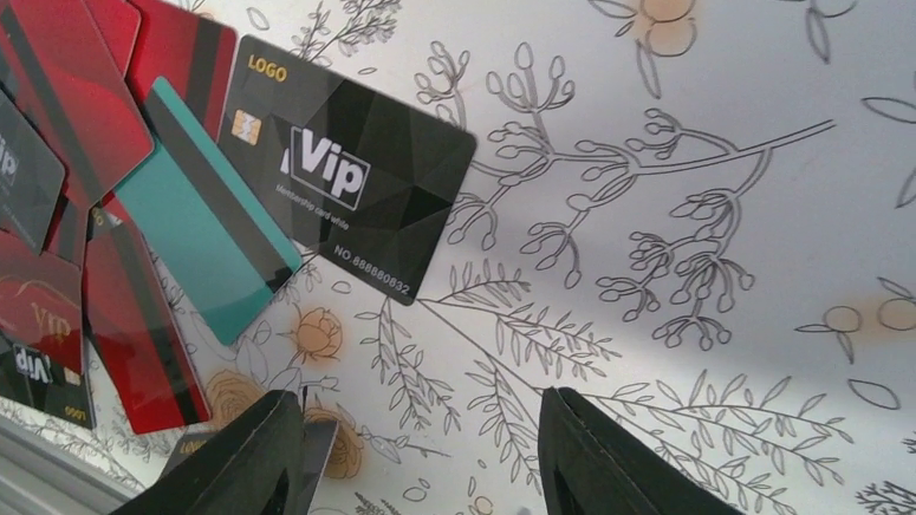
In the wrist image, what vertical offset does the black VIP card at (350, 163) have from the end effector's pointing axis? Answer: 2.7 cm up.
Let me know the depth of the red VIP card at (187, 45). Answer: 16.9 cm.
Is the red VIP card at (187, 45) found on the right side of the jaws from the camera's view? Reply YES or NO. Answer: NO.
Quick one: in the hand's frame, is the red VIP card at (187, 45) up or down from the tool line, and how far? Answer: 5.7 cm up.
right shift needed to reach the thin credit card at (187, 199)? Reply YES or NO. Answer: NO.
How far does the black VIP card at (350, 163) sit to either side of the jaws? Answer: 2.4 cm to the left.
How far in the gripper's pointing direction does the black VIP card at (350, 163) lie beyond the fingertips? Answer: 7.2 cm.
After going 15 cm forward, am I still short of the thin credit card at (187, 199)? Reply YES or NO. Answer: NO.
